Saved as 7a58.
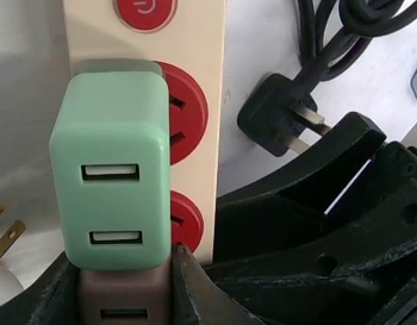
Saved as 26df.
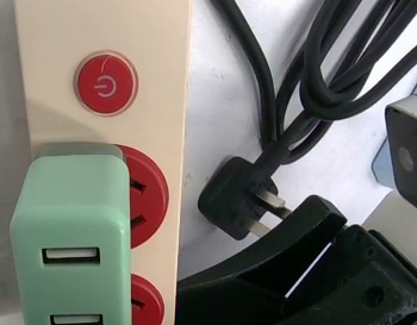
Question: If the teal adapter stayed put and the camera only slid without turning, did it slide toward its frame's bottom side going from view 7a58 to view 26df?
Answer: No.

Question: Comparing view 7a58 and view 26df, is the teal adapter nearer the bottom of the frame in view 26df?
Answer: Yes.

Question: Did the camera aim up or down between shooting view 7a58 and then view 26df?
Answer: Up.

